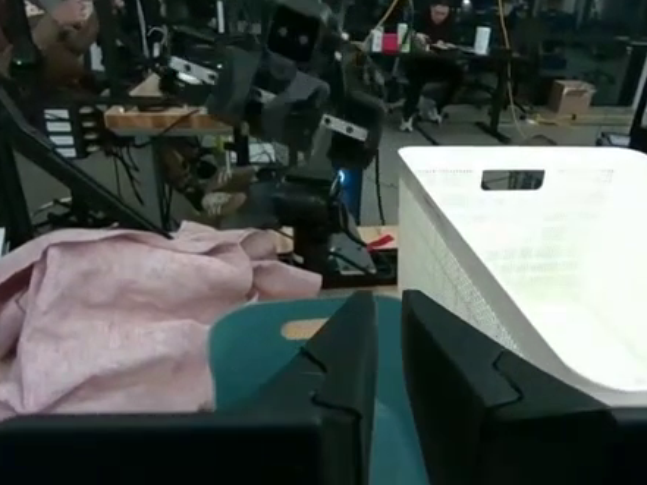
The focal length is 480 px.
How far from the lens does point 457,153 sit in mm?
518

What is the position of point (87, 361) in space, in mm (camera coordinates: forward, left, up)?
(448, 214, -108)

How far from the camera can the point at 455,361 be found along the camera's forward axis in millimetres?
70

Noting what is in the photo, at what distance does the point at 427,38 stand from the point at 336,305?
4.174 m

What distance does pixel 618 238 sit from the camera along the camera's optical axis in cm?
55.0

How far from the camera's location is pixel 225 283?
21.38 inches

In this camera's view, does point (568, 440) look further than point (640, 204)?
No

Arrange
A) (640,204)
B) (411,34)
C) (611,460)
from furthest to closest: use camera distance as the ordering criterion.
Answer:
1. (411,34)
2. (640,204)
3. (611,460)

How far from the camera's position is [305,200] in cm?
59.1

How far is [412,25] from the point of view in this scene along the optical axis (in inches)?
158.78

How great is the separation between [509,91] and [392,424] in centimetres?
453.9

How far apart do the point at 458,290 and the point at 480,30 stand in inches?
172.19

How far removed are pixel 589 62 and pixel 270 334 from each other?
494.1 cm

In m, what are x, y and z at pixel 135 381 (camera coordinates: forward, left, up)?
(0.459, 0.175, -0.130)

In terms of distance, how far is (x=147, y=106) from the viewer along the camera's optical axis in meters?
1.615

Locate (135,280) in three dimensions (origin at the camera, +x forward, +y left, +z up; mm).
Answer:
(516, 197, -40)

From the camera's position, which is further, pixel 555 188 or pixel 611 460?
pixel 555 188

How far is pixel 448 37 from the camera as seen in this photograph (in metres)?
4.140

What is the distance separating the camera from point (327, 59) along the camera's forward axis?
1.326 ft

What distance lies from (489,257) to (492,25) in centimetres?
427.5

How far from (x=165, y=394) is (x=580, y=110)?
16.121ft

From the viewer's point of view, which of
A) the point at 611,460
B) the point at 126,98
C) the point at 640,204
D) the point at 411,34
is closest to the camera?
the point at 611,460

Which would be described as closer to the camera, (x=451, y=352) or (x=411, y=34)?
(x=451, y=352)
